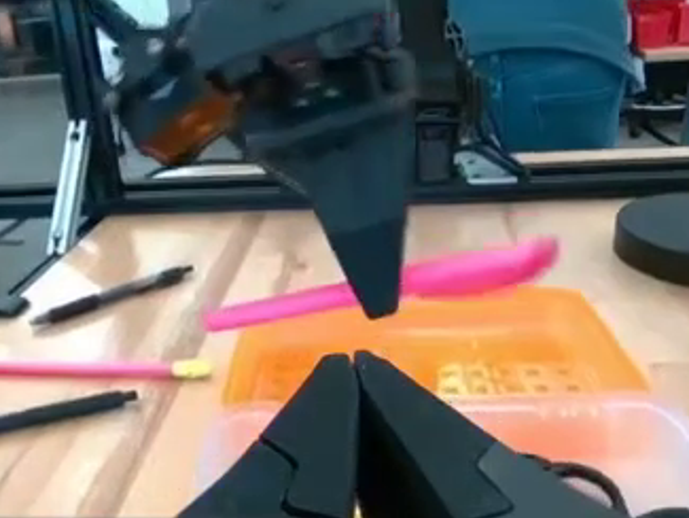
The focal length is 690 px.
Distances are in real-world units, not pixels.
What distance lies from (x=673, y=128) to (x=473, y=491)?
3.288m

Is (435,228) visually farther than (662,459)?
Yes

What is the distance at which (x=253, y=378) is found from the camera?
1.377 ft

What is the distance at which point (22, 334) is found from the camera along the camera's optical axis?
495 mm

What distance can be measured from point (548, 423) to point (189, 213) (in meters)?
0.485

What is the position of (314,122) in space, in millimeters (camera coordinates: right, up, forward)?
(-10, 45, 224)

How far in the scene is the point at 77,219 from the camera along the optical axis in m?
0.669

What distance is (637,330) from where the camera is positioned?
46.7cm

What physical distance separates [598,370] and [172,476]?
240 millimetres

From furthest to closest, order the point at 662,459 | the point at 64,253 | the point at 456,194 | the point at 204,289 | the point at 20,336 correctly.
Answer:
the point at 456,194
the point at 64,253
the point at 204,289
the point at 20,336
the point at 662,459

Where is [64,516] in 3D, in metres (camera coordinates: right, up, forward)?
(-0.138, -0.127, 0.323)

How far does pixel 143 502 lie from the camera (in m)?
0.331

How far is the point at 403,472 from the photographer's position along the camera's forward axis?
75mm

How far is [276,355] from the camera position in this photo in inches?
17.43

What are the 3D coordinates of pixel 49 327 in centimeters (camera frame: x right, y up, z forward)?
(-22.4, -5.2, 50.0)

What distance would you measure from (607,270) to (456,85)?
22.3cm

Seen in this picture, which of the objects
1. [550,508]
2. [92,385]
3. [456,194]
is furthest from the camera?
[456,194]

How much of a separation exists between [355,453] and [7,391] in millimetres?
418

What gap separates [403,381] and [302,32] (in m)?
0.134

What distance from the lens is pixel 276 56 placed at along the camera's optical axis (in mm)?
204

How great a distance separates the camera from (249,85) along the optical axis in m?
0.212

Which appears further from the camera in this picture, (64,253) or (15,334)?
(64,253)

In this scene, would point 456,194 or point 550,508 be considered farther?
point 456,194
